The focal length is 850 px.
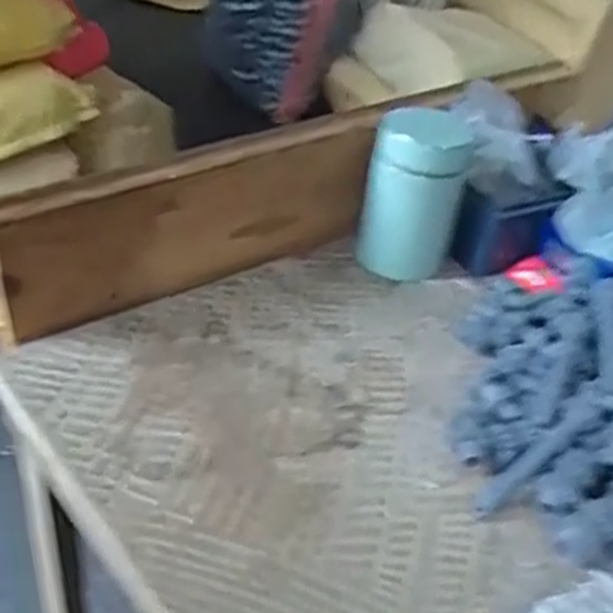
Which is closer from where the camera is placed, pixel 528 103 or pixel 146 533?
pixel 146 533

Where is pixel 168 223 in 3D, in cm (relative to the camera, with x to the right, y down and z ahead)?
(-9.1, -5.4, 56.1)

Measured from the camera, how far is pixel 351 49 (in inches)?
99.67

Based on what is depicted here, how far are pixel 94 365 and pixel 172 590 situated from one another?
6.73 inches

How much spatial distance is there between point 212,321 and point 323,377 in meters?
0.09

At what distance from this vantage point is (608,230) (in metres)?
0.61

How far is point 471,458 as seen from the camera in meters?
0.49

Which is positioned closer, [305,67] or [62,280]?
[62,280]

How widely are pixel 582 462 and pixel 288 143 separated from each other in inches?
11.07

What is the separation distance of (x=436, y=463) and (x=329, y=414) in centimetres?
7.2

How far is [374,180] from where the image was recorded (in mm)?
613

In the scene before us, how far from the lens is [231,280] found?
0.61 metres

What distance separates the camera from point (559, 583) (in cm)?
43.4

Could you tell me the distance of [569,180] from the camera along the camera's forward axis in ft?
2.11

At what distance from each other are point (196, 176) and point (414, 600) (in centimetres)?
29.2

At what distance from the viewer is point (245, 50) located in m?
2.54

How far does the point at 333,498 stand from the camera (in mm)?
467

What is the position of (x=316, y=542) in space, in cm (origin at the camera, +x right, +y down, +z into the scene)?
(0.5, 12.4, 44.0)

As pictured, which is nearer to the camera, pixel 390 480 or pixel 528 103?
pixel 390 480

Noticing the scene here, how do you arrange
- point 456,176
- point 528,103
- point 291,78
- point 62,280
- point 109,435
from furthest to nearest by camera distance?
point 291,78, point 528,103, point 456,176, point 62,280, point 109,435

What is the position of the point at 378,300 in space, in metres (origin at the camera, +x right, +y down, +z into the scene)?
(0.052, -0.004, 0.622)

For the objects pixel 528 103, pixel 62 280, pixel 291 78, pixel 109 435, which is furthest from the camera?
pixel 291 78

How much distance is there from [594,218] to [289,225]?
21.8cm
